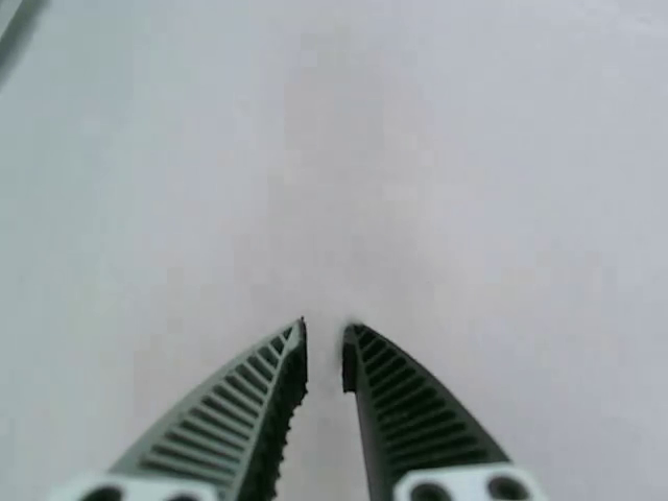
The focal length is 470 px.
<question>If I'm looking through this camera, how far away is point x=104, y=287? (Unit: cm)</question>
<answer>21.9</answer>
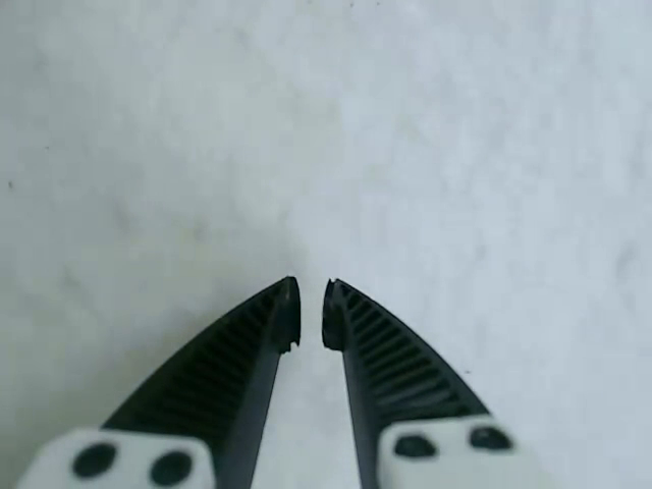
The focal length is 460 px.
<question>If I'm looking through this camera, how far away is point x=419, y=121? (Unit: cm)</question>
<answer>16.9</answer>
